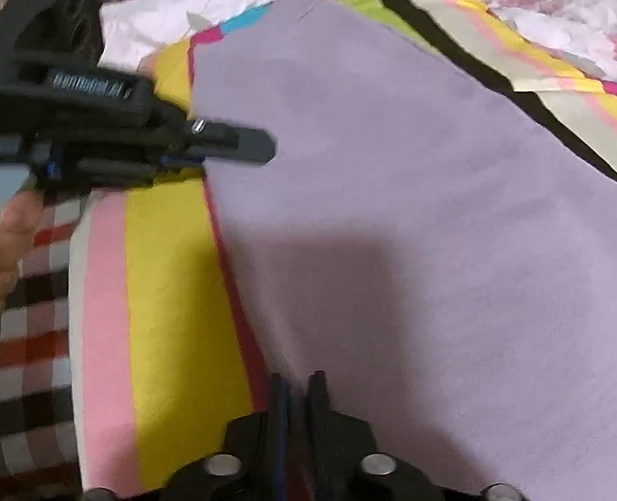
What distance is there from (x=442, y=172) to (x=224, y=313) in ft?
0.40

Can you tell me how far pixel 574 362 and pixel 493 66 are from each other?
10.46 inches

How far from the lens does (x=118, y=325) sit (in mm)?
153

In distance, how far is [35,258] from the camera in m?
0.41

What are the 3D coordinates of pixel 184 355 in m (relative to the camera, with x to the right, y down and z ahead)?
(-0.046, 0.039, 0.142)

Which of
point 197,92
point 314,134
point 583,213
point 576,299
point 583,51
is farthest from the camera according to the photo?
point 583,51

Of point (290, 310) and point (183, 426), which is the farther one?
point (290, 310)

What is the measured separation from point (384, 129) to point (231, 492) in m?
0.20

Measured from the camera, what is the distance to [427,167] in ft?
0.63

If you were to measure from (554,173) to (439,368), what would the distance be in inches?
5.37

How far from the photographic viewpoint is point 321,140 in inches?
8.56

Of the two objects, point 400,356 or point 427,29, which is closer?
point 400,356

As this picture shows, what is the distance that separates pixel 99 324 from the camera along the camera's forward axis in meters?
0.15

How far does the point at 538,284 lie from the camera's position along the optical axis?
0.14 meters

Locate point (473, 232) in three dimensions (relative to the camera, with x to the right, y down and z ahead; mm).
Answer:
(69, -8, 161)

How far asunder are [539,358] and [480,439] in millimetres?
40

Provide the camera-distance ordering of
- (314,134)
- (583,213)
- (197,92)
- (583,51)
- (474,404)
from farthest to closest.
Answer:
(583,51)
(197,92)
(314,134)
(583,213)
(474,404)

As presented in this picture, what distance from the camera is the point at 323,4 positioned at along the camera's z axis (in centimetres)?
34.5

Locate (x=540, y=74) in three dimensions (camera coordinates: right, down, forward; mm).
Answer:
(210, -164, 298)

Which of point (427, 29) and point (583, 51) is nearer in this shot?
point (427, 29)

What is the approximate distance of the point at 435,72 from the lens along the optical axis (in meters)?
0.25

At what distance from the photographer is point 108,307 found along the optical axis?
160mm

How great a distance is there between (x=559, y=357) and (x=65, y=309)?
43.9 cm
